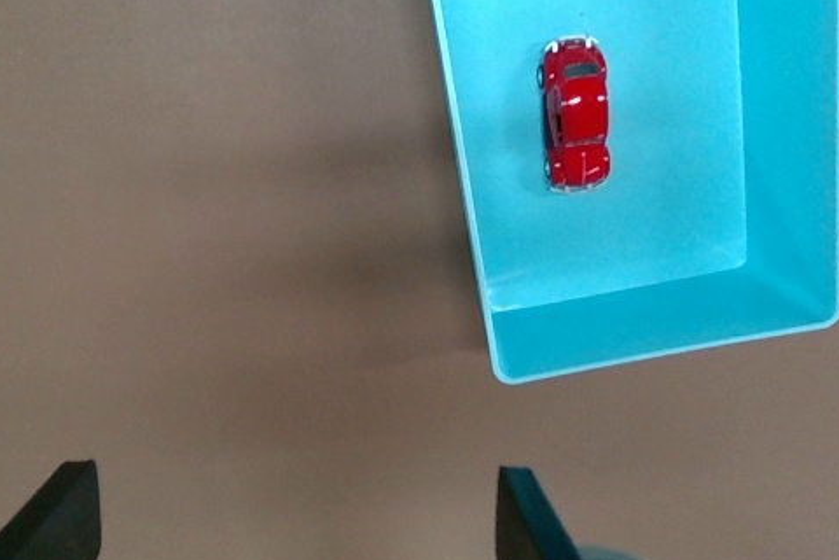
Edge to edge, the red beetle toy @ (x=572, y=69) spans 0.042 metres.
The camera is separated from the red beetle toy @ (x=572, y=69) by 0.478 metres.
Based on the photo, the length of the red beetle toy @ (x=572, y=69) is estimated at 0.111 metres.
